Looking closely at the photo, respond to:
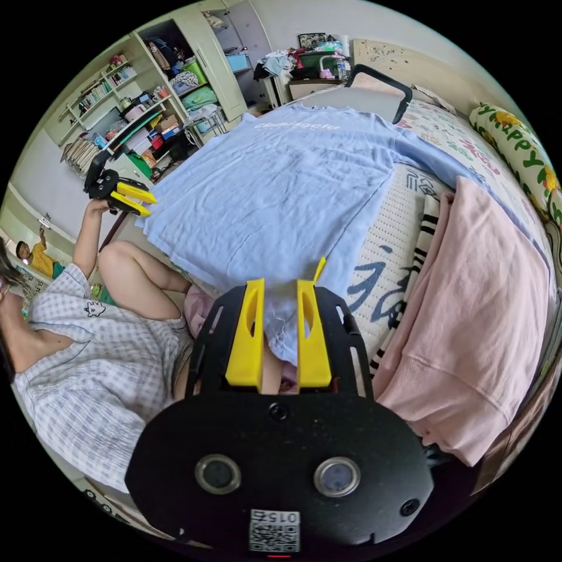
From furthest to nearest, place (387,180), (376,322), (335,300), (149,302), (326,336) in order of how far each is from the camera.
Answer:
(149,302), (387,180), (376,322), (335,300), (326,336)

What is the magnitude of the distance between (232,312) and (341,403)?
69 mm

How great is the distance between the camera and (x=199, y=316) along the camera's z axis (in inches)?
20.43

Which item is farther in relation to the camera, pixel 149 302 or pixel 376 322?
pixel 149 302

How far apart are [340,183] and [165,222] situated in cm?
36.3

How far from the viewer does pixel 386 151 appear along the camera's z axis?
23.6 centimetres

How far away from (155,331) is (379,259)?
60.4 centimetres

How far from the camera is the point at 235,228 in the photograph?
9.52 inches

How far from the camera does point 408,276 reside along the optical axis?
0.579 ft

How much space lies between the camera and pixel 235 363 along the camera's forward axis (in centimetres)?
6.4

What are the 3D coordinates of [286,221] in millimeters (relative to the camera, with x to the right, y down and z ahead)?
(6, -89, 224)

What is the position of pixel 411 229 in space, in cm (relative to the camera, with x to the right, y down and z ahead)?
(19.3, -8.1, 19.3)

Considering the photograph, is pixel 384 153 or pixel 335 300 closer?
pixel 335 300

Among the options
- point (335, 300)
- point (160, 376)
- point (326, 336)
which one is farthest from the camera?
point (160, 376)

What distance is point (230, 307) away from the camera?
3.62 inches

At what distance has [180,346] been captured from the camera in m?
0.463

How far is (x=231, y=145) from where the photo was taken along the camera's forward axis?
0.368 m

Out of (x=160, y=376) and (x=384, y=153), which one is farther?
(x=160, y=376)

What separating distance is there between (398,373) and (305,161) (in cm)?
36.2

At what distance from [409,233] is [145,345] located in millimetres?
628

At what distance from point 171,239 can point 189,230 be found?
54 mm

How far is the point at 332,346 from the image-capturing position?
0.233 ft

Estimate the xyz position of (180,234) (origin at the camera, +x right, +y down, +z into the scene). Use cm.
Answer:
(-19.7, -9.6, 27.4)
